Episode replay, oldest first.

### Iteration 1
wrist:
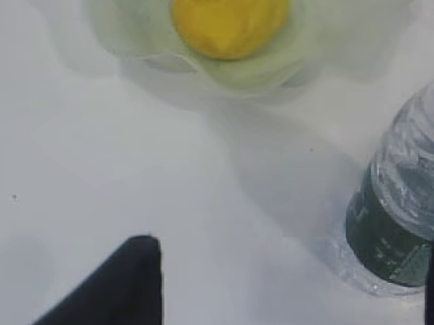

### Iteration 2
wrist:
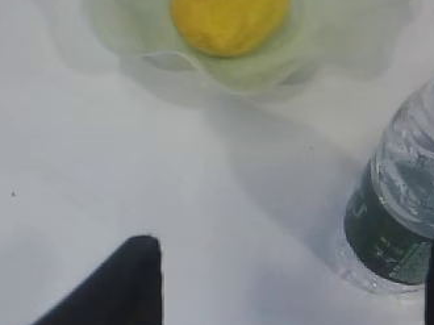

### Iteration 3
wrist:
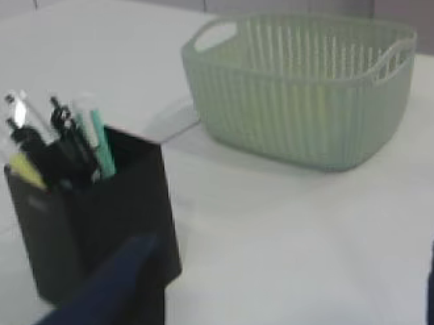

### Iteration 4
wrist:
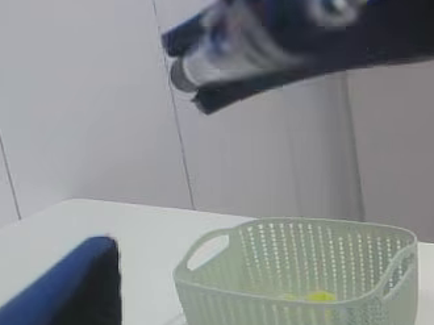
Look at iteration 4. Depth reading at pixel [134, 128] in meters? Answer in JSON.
{"result_m": 1.330}
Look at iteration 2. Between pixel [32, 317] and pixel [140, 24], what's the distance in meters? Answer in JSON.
{"result_m": 0.179}

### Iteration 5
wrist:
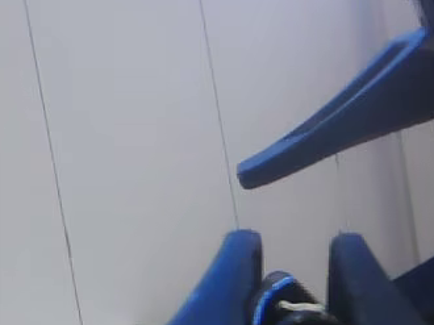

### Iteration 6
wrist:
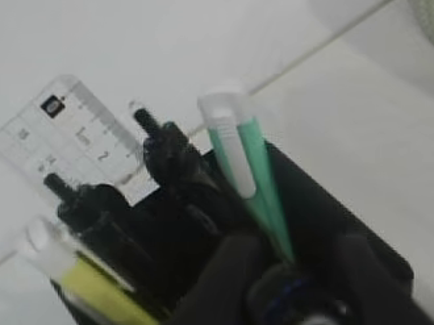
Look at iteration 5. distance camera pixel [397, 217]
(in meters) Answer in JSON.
{"result_m": 1.831}
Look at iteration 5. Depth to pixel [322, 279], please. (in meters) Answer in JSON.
{"result_m": 1.598}
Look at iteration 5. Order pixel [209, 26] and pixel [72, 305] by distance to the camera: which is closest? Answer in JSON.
{"result": "pixel [72, 305]"}
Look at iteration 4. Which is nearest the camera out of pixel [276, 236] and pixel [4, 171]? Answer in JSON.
{"result": "pixel [276, 236]"}
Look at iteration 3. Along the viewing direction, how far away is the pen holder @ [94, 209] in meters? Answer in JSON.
{"result_m": 0.400}
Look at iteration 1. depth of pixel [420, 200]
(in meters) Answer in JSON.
{"result_m": 0.255}
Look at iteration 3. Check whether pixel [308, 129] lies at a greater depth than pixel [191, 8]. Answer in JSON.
{"result": false}
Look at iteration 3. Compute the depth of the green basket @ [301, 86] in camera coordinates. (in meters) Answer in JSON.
{"result_m": 0.524}
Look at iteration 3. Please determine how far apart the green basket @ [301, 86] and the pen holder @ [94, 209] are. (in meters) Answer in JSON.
{"result_m": 0.209}
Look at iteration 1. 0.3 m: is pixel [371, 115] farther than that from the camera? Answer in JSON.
{"result": true}
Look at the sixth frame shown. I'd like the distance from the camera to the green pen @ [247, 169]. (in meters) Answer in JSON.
{"result_m": 0.196}
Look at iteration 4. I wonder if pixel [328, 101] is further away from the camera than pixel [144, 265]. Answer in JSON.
{"result": true}
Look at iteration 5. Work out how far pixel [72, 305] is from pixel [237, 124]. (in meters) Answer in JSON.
{"result_m": 0.508}
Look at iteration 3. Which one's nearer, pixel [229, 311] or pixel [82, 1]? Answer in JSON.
{"result": "pixel [229, 311]"}
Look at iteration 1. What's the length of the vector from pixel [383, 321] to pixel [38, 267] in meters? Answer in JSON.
{"result_m": 0.176}
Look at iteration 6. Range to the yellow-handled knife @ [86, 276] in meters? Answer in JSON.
{"result_m": 0.181}
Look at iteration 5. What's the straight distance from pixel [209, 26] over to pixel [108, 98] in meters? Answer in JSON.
{"result_m": 0.303}
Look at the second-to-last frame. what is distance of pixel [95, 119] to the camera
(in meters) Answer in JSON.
{"result_m": 1.190}
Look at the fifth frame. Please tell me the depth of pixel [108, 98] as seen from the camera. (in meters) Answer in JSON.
{"result_m": 1.210}
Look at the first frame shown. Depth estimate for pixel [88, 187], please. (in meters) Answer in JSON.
{"result_m": 0.363}
